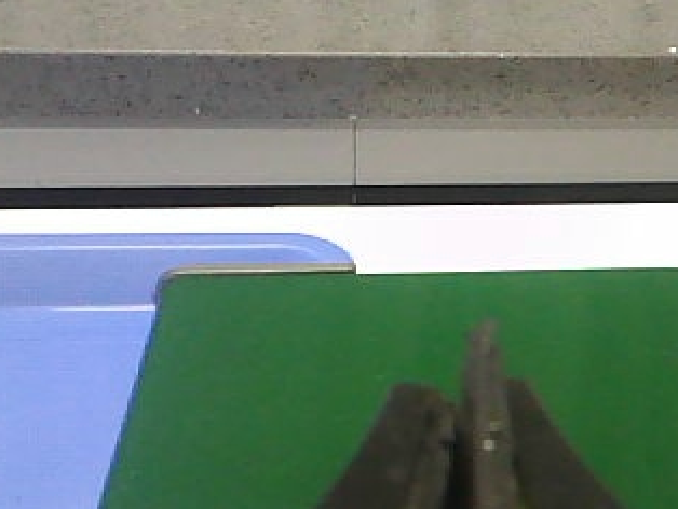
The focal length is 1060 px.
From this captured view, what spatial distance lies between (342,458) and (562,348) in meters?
0.10

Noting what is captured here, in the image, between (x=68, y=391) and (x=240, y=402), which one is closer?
(x=240, y=402)

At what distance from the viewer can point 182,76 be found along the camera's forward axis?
0.57 metres

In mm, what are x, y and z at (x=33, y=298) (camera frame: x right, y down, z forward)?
(-143, 20, 527)

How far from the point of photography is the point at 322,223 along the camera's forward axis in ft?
1.96

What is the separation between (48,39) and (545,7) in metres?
0.28

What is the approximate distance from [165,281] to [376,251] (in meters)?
0.16

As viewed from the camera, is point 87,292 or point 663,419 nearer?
point 663,419

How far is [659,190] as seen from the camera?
2.017ft

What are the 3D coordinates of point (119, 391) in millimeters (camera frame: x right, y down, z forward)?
(-93, 58, 474)

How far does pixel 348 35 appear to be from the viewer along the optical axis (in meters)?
0.58

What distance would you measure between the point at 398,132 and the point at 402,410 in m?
0.49

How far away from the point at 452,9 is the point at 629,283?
248 millimetres

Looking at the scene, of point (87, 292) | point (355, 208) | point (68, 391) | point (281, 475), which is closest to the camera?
point (281, 475)

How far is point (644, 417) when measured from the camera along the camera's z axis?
357 millimetres

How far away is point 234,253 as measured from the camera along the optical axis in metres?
0.52

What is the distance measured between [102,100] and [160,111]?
1.17 inches

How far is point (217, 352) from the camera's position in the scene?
395 mm

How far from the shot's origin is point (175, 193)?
613 millimetres

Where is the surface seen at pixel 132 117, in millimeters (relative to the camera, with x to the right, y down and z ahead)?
(-109, -74, 584)

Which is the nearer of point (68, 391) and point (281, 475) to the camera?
point (281, 475)

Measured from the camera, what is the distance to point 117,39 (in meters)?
0.57

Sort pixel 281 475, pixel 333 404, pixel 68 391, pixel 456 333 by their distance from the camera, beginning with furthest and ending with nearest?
pixel 68 391
pixel 456 333
pixel 333 404
pixel 281 475
